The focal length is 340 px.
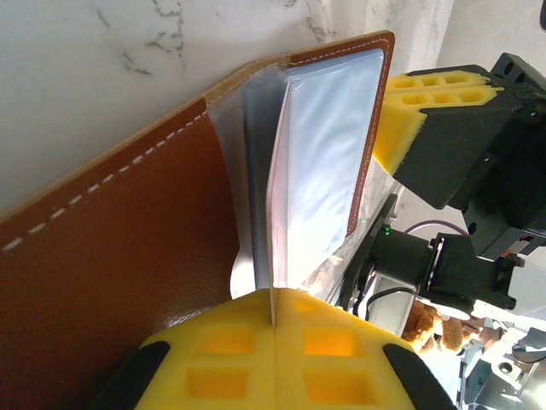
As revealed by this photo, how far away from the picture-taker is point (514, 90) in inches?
5.81

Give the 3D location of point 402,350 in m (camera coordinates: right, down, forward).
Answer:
(0.024, 0.027, 0.061)

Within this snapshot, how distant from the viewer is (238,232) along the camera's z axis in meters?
0.108

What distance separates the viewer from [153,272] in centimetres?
7.4

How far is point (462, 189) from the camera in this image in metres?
0.167

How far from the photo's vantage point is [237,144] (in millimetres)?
93

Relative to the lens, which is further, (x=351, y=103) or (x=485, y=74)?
(x=485, y=74)

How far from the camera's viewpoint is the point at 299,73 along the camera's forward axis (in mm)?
91

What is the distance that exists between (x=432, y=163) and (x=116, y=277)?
145 millimetres

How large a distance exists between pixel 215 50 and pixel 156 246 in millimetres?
47

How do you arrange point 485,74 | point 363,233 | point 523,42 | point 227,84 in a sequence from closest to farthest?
point 227,84
point 485,74
point 363,233
point 523,42

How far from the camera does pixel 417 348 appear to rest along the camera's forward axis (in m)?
0.784

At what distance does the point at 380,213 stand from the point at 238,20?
0.383m

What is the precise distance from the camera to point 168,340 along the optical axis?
6.5 centimetres

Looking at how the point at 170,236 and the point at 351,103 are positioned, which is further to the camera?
the point at 351,103

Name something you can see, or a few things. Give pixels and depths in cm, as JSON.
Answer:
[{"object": "tan leather card holder", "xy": [128, 256], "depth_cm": 6.6}]

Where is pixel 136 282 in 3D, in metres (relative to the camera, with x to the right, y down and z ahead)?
(-0.028, 0.016, 0.069)

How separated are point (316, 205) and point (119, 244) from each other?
83 millimetres
